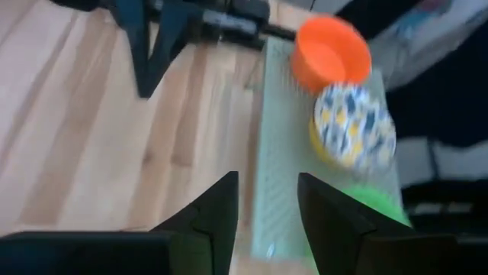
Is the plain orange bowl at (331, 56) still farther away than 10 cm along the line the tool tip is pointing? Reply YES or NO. YES.
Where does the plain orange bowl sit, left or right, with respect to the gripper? Right.
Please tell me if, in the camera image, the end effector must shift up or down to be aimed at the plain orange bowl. Up.
